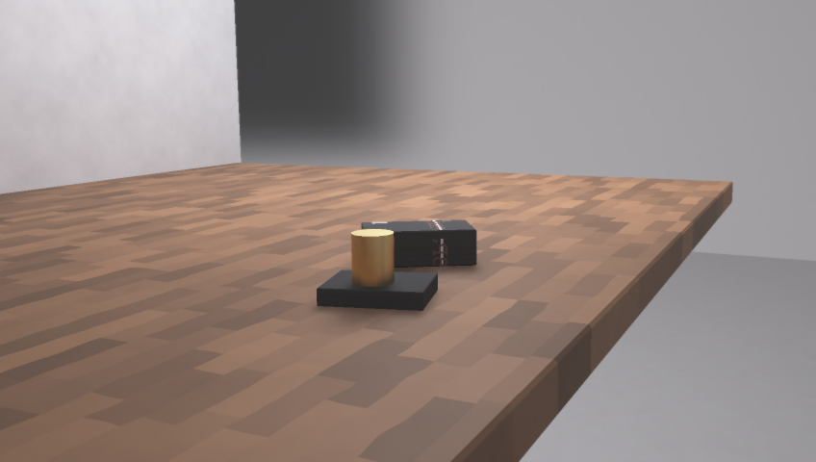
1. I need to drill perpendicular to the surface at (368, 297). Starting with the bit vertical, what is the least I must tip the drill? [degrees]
90°.
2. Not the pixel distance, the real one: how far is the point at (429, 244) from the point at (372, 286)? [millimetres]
111 millimeters.
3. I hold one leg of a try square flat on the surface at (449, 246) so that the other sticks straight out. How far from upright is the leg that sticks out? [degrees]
90°.
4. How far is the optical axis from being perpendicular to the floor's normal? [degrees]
10°.
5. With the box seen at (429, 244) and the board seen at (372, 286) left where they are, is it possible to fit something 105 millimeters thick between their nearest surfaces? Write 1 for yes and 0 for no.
0
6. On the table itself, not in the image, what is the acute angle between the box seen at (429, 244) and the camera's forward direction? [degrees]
85°.
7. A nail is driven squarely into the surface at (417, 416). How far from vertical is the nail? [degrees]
0°.
